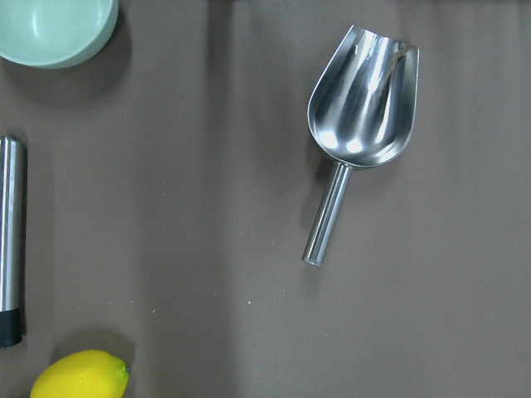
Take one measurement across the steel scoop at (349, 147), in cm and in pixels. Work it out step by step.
True span ≈ 23.3 cm
Edge pixels: (311, 264), (386, 37)
Apparent span = √((386 - 311)² + (264 - 37)²) = 239 px
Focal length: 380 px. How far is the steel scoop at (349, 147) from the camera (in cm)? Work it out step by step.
Depth = focal length · true span / apparent span = 380 · 23.3 / 239 = 37.0 cm
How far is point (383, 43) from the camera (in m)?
0.37
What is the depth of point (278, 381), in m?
0.39
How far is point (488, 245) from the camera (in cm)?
38.4
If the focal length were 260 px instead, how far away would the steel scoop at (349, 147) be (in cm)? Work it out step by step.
Depth = focal length · true span / apparent span = 260 · 23.3 / 239 = 25.3 cm
